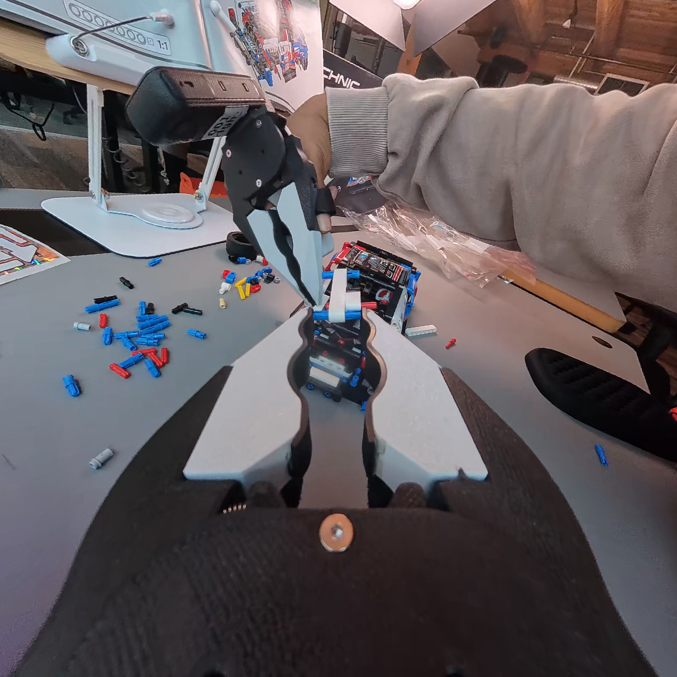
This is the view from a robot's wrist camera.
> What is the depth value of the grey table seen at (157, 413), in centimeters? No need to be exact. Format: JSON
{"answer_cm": 19}
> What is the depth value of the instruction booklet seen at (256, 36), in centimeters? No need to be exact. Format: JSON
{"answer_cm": 33}
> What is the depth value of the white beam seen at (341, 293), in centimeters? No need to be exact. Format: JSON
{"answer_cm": 15}
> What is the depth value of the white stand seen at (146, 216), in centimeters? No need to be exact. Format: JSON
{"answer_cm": 38}
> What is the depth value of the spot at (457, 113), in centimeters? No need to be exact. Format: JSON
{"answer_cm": 25}
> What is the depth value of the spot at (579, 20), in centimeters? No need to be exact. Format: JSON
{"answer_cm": 446}
